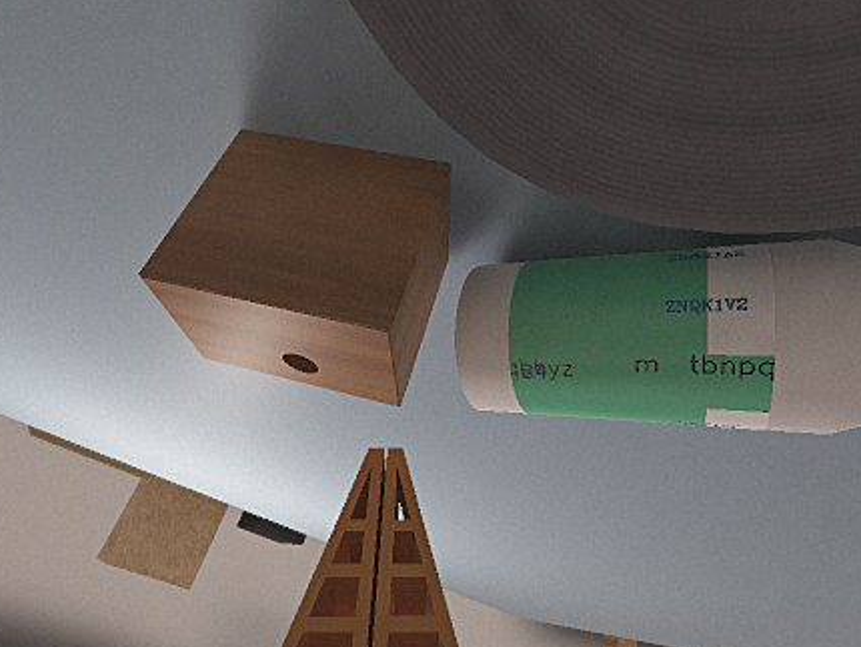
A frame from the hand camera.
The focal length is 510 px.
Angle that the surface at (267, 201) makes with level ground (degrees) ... 90
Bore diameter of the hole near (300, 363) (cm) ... 1.0
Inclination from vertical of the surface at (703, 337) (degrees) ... 35
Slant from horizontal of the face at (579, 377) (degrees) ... 29
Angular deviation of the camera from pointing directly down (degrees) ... 58
